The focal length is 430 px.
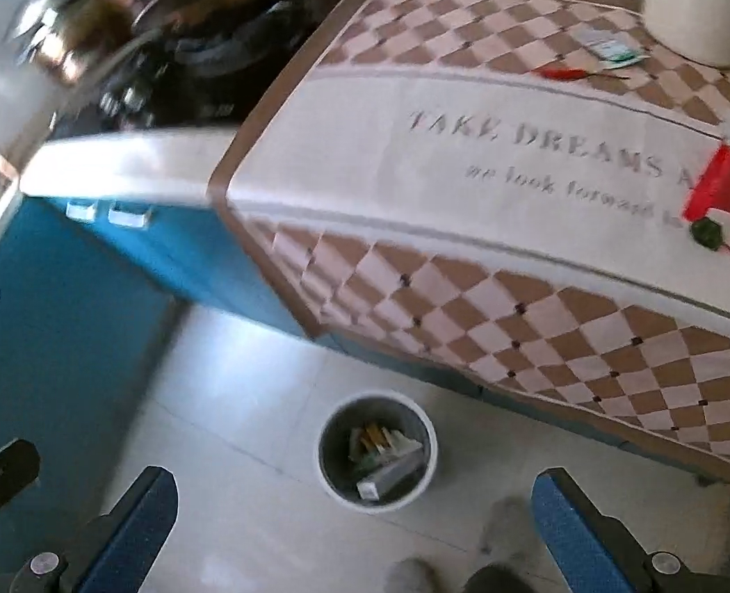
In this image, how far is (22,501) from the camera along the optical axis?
873mm

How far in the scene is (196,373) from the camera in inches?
52.21

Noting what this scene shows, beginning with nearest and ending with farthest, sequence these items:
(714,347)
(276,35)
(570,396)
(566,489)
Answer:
1. (566,489)
2. (714,347)
3. (570,396)
4. (276,35)

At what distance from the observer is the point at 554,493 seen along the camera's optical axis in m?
0.093

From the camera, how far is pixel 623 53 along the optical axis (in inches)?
16.45

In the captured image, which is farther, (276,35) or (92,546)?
(276,35)

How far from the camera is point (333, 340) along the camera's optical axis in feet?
3.455

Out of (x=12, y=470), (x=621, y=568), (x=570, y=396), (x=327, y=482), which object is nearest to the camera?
(x=621, y=568)

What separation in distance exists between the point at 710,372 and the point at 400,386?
867mm

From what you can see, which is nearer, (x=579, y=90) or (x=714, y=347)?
(x=714, y=347)

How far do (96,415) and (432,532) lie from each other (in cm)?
108.3

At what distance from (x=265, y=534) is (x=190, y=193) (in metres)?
0.961

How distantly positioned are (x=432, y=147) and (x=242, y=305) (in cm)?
82.1

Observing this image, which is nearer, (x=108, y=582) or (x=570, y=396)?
(x=108, y=582)

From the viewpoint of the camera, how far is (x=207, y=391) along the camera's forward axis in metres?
1.288

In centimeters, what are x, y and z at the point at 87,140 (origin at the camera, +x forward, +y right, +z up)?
(69.4, -55.1, 33.5)

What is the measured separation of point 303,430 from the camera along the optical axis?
45.04 inches

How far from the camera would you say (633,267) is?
29.5 centimetres

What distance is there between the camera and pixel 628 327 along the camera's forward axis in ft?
1.084

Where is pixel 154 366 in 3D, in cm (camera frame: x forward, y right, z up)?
(136.7, -74.0, -23.2)

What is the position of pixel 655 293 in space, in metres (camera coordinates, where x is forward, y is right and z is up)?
(0.284, 0.230, 0.009)

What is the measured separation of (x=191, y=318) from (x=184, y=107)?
97.0 centimetres

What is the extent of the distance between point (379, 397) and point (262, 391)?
0.488m
